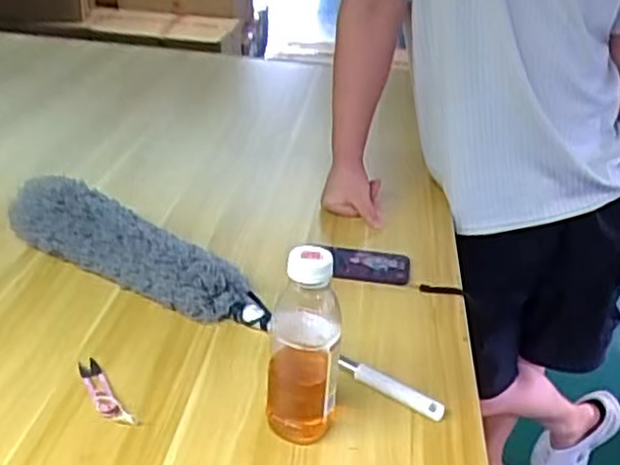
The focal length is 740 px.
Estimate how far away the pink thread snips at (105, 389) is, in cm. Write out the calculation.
Opposite edges: (80, 361), (122, 424)
Real span ≈ 7.9 cm
Span in the image = √((122 - 80)² + (424 - 361)²) = 76 px
Depth = focal length · real span / span in the image = 740 · 7.9 / 76 = 76.9 cm
